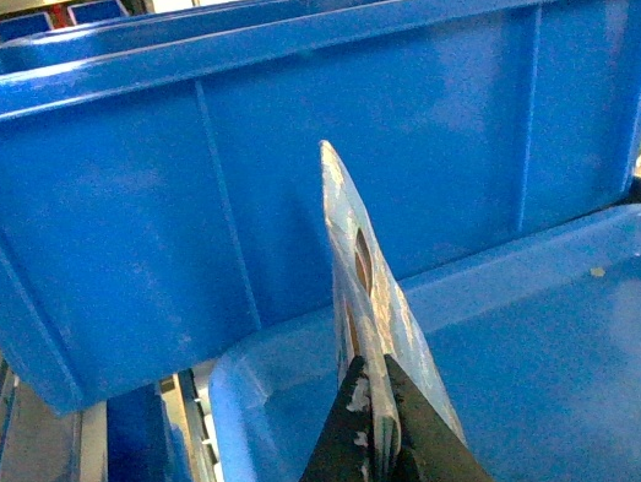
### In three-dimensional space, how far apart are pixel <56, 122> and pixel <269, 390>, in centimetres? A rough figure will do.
17

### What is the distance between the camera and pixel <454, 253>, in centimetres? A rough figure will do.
33

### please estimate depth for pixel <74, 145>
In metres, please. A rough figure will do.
0.21

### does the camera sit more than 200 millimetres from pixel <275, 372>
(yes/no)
yes

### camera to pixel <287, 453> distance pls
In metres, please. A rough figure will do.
0.25

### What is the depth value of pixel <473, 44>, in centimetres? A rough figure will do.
27

